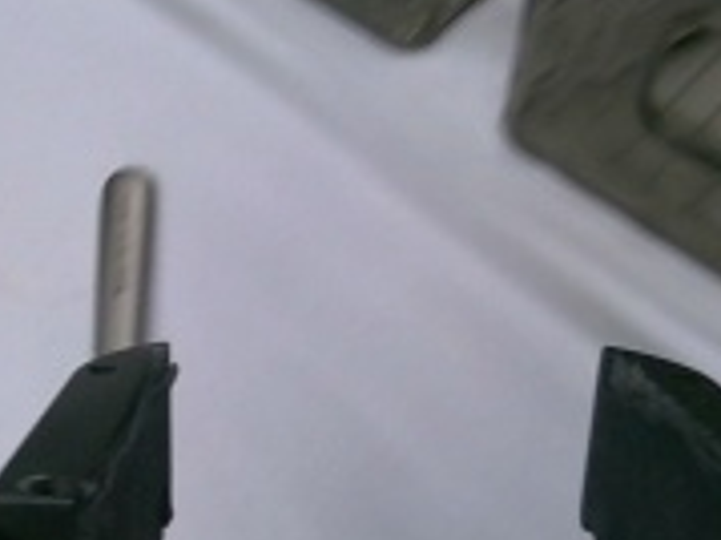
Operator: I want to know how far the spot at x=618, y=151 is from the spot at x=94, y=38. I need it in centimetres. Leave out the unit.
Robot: 14.6
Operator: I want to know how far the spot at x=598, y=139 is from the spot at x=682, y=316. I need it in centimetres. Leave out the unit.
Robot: 4.3
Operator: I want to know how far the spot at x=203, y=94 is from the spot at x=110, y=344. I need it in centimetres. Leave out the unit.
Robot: 7.7
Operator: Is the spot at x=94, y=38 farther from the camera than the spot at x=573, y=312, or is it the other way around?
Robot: spot at x=94, y=38
